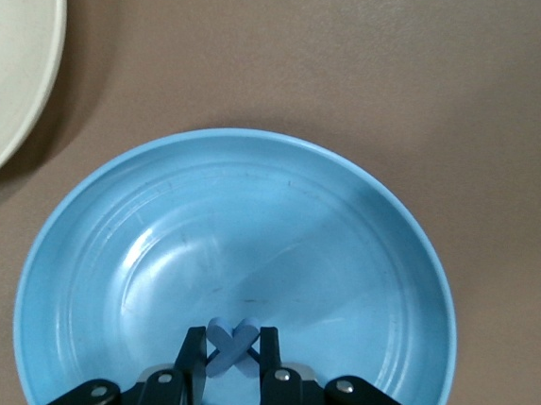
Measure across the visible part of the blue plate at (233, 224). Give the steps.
Real size: about 18.1 cm
Edge pixels: (26, 264), (445, 280)
Apparent size = sqrt((445 - 26)^2 + (280 - 264)^2) = 419 px
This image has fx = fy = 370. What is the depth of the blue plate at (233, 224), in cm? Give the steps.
Depth = focal length * real size / apparent size = 370 * 18.1 / 419 = 16.0 cm
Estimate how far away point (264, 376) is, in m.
0.117
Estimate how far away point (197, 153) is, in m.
0.159
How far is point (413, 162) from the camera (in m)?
0.174
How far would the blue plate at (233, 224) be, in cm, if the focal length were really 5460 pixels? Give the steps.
Depth = focal length * real size / apparent size = 5460 * 18.1 / 419 = 235.9 cm
